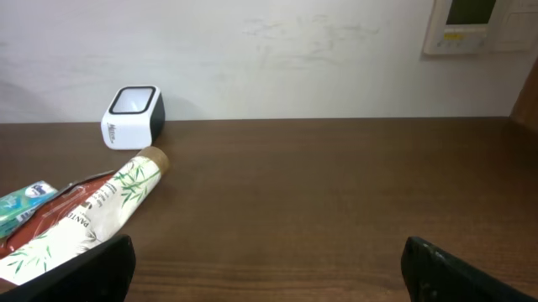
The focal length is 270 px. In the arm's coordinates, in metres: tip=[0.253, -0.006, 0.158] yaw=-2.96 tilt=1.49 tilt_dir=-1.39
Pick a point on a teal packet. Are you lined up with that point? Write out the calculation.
Teal packet: pixel (21, 202)
Where the gripper would land if it went straight down: below the picture
Offset right in the picture ≈ -0.311 m
Offset up in the picture ≈ 0.195 m
Picture right, in the arm's axes = (cos(yaw), sin(yaw)) = (cos(-2.96), sin(-2.96)) = (-0.984, -0.181)
Picture up, in the arm's axes = (-sin(yaw), cos(yaw)) = (0.181, -0.984)
Move = offset right × picture right + offset up × picture up = -0.311 × (-0.984, -0.181) + 0.195 × (0.181, -0.984) = (0.341, -0.136) m
Target = tip + move = (0.253, -0.006) + (0.341, -0.136) = (0.594, -0.142) m
Length of the move = √(0.341² + (-0.136)²) = 0.367 m
Lined up (within 0.02 m)? 0.367 ≥ 0.02, so no
